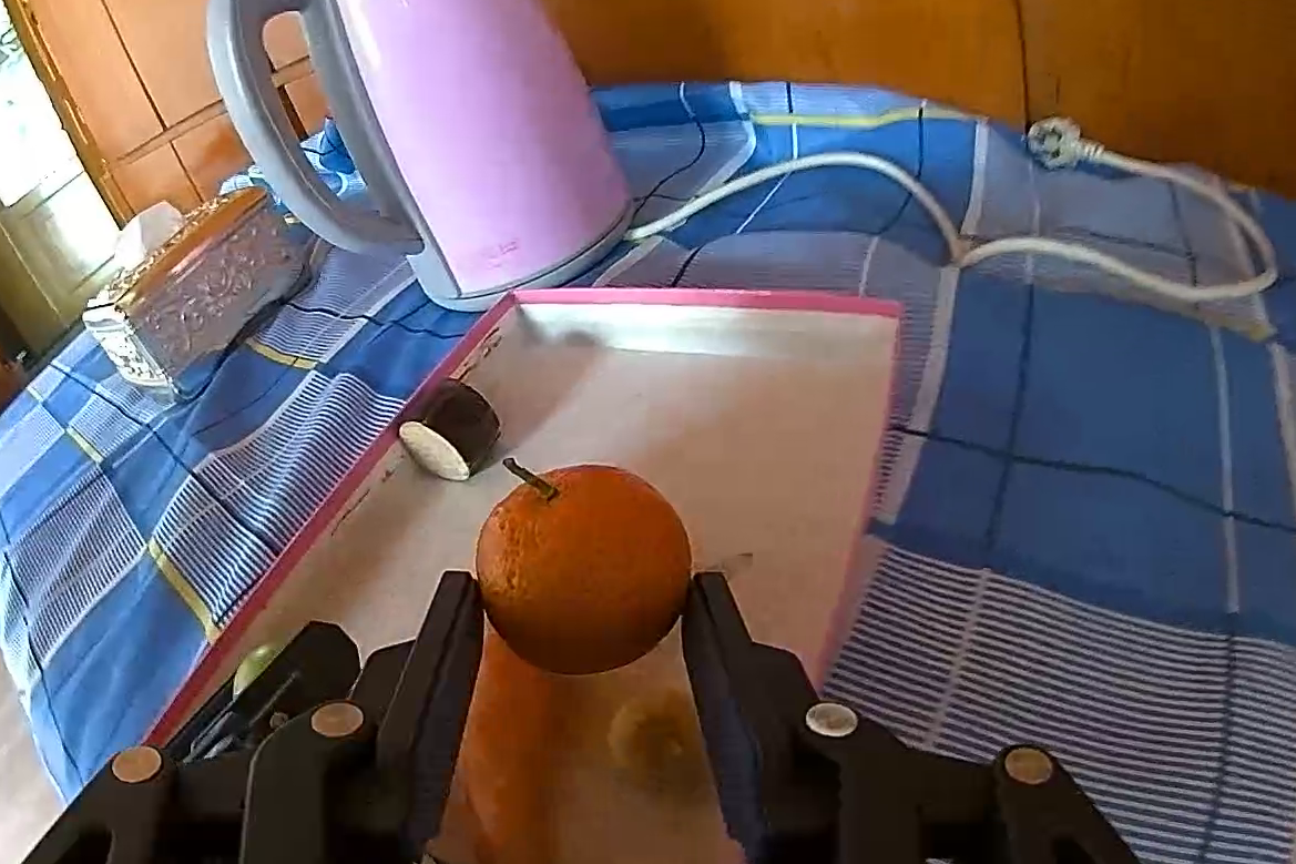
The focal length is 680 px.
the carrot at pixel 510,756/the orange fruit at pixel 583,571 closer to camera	orange fruit
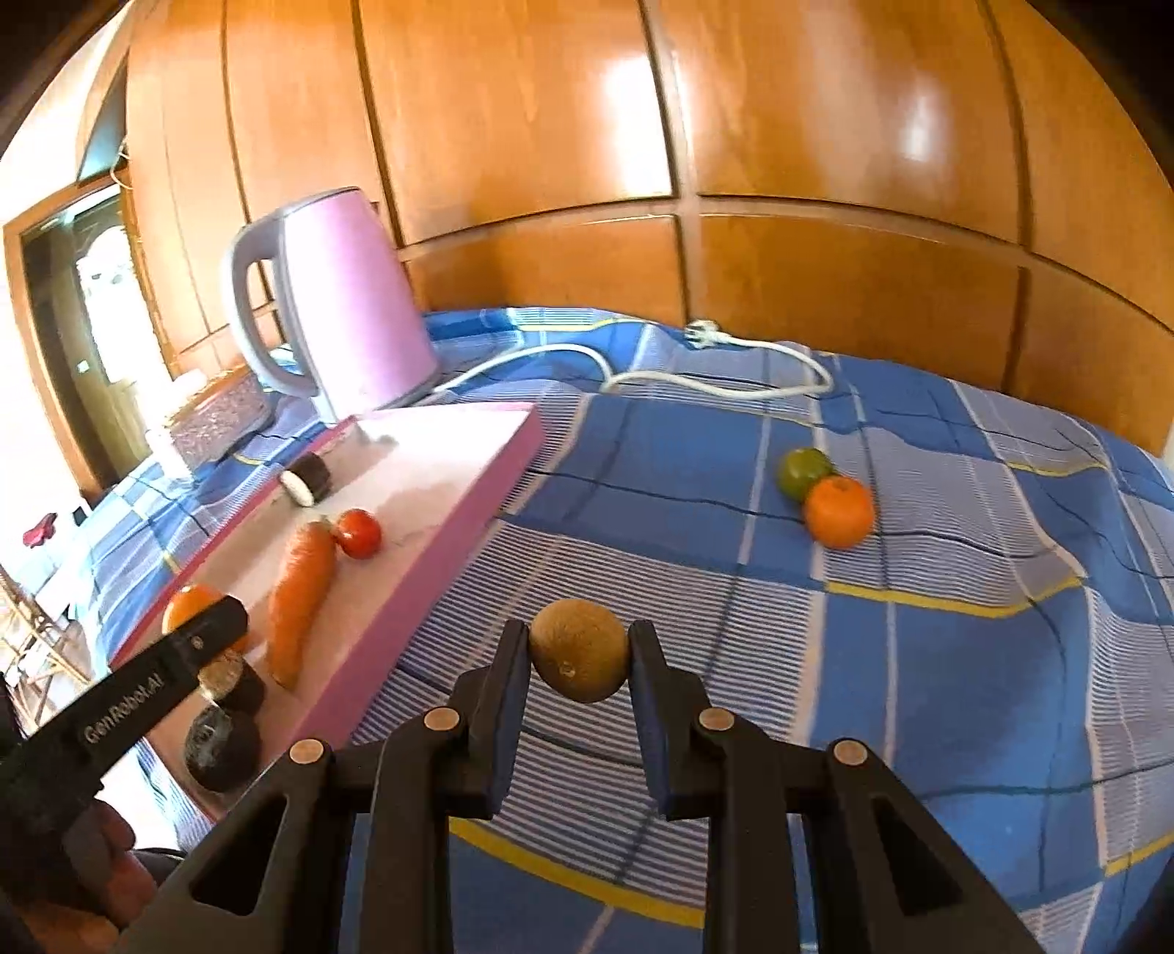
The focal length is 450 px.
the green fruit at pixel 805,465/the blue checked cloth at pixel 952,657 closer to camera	blue checked cloth
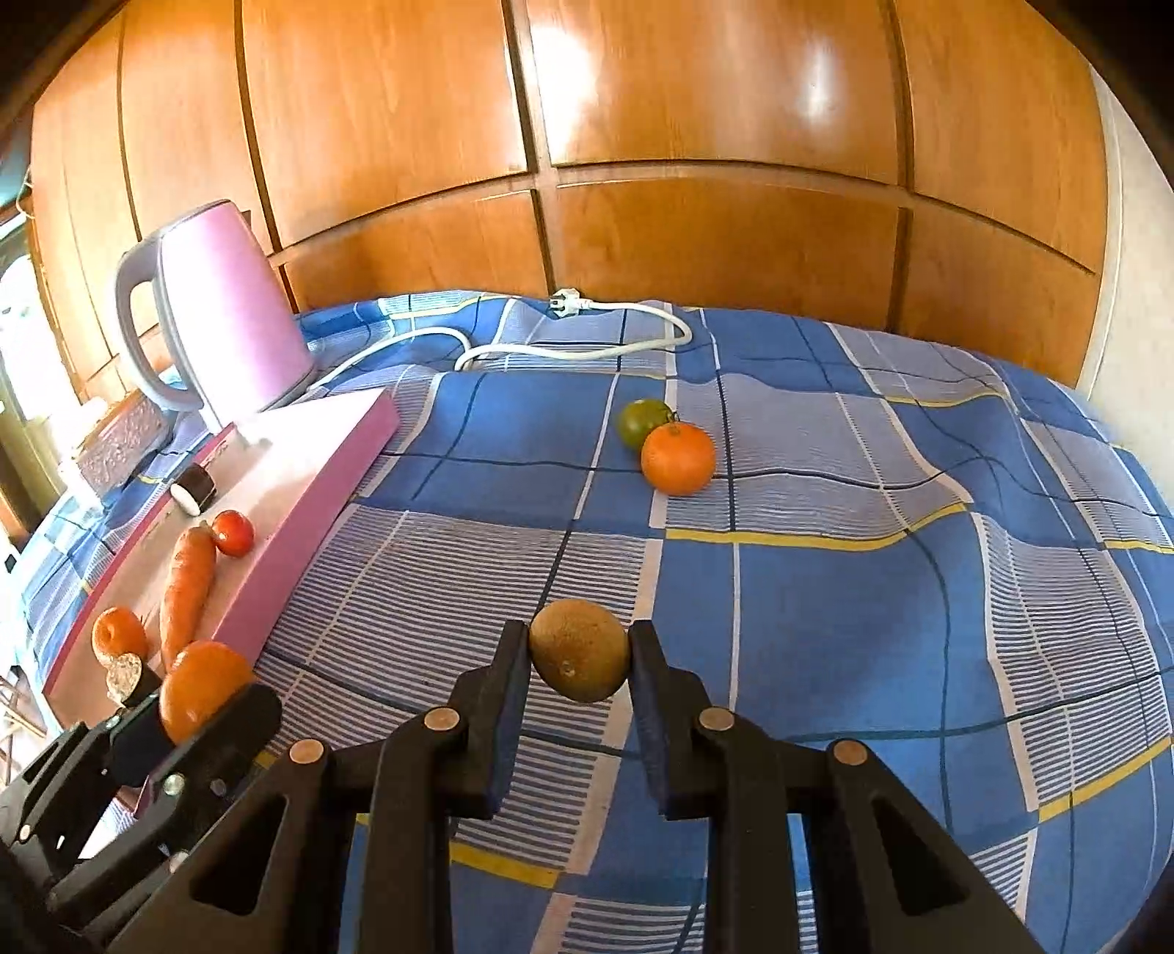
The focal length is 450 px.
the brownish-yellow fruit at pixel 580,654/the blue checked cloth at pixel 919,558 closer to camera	brownish-yellow fruit
